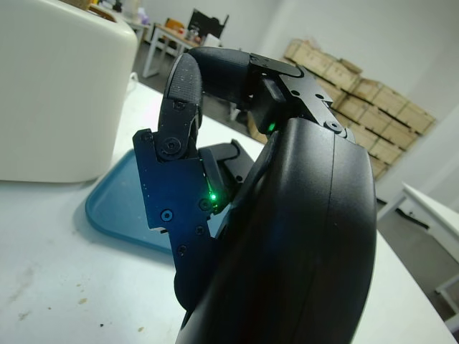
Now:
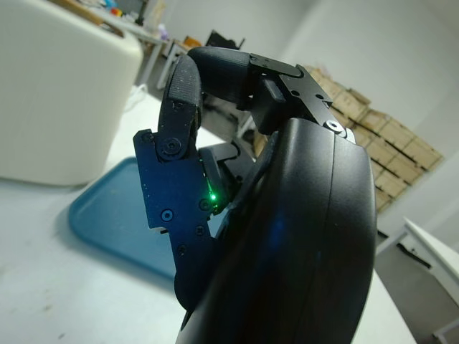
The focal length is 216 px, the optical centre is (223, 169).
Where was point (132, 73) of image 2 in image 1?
[130, 62]
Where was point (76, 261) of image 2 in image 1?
[101, 253]
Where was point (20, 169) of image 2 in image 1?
[30, 170]
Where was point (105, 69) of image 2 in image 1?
[104, 58]
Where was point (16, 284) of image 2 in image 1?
[47, 283]
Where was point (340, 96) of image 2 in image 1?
[331, 67]
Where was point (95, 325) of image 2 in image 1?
[131, 311]
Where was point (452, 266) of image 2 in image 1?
[452, 225]
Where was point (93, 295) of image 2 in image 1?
[124, 284]
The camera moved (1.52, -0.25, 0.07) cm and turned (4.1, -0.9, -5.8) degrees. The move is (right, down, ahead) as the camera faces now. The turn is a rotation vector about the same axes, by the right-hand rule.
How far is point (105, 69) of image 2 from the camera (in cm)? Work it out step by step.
Match in image 1: (104, 58)
Lens distortion: small
Corrected for the turn = (104, 58) rotated by (-4.1, 0.9, 5.8) degrees = (123, 67)
Shift in x = 123 - 105 = 18 px
Pixels from centre = 123 - 223 = -100 px
Depth = (focal length × move right - pixels from centre × move ahead) / shift = (216 × 1.52 - (-100) × 0.07) / 18 = (328.32 - (-7)) / 18 = 335.32 / 18 = 18.6 cm
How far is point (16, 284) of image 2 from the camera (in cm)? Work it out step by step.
Match in image 1: (47, 283)
Lens distortion: too large to triangulate
Estimated depth ≈ 15.0 cm
